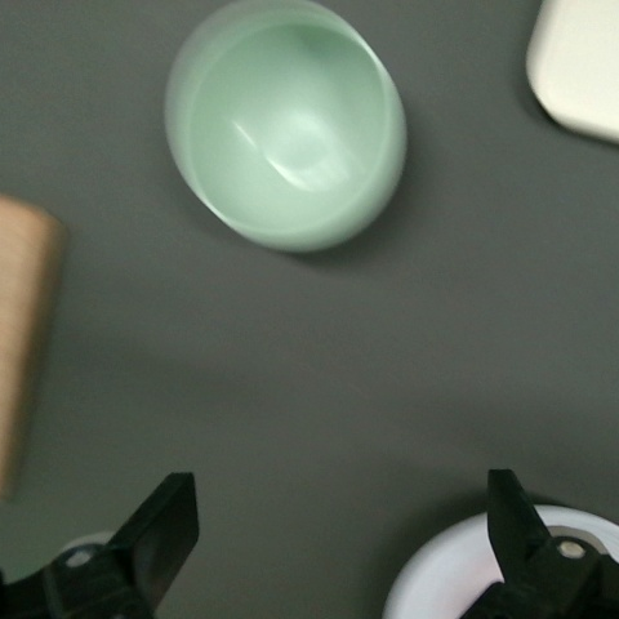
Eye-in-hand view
What is the projected distance from the fingertips to the wooden cutting board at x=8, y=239 along the approach direction? In centimeters, please.
20.6cm
Determine the left-right offset of the wooden cutting board from the fingertips. In centimeters, please.
left 25.8cm
